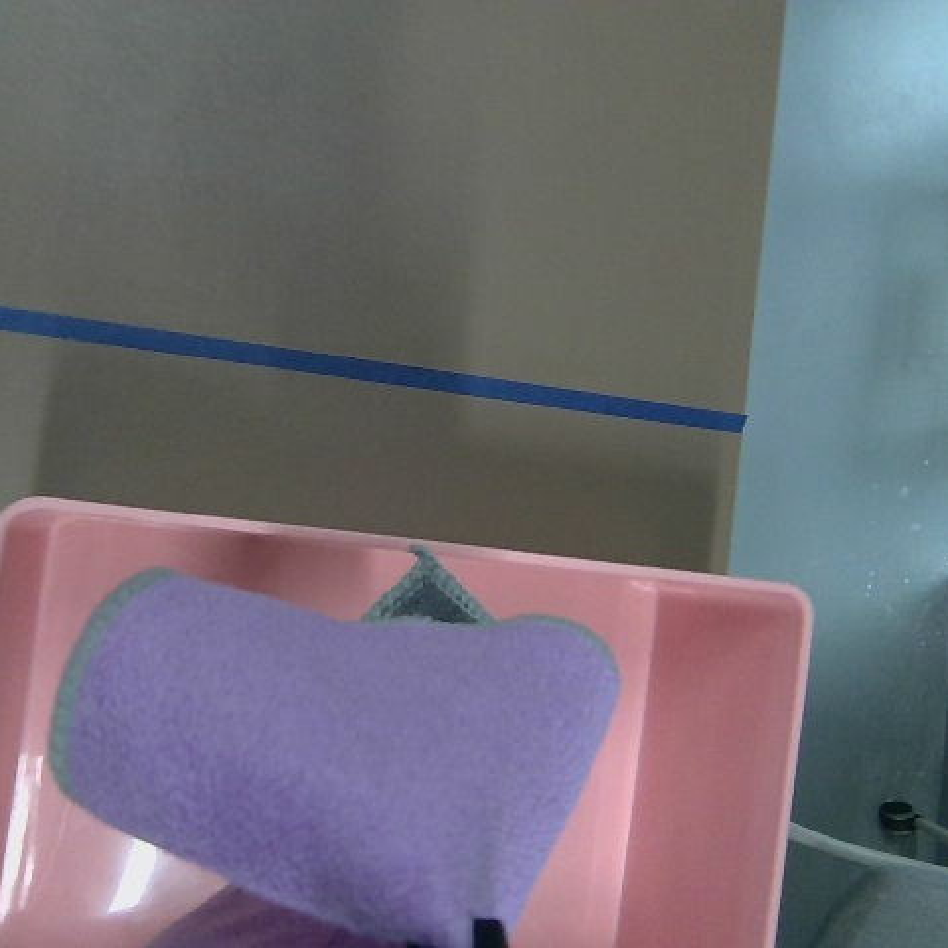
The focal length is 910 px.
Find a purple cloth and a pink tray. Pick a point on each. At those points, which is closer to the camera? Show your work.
Purple cloth: pixel (378, 779), depth ~ 18.2 cm
Pink tray: pixel (666, 858), depth ~ 44.2 cm
Compare the depths: 18.2 < 44.2
Closer to the camera: purple cloth
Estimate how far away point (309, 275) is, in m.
0.43
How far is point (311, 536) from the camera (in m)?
0.33
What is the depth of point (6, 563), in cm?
31.8
